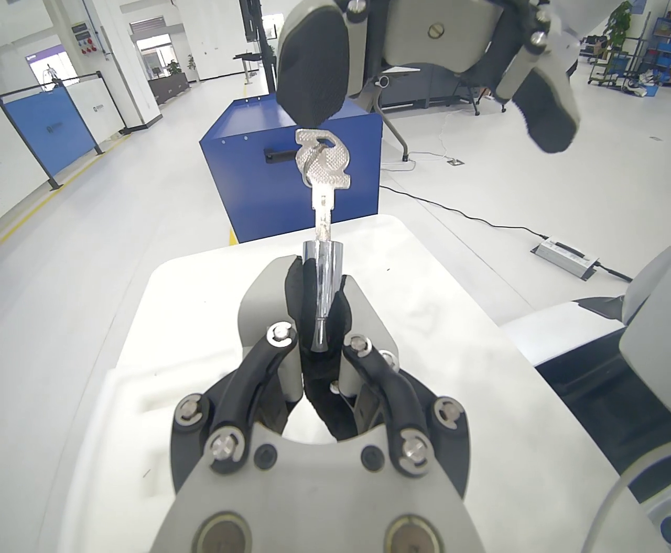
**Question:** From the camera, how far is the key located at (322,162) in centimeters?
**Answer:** about 12.7 cm

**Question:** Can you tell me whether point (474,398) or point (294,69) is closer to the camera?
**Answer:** point (294,69)

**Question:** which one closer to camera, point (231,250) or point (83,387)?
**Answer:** point (231,250)

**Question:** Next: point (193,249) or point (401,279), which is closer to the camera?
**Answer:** point (401,279)

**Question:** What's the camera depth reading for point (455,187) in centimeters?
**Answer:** about 195.4 cm

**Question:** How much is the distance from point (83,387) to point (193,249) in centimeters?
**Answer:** about 97.3 cm

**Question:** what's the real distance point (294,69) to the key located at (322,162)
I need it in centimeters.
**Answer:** about 4.7 cm

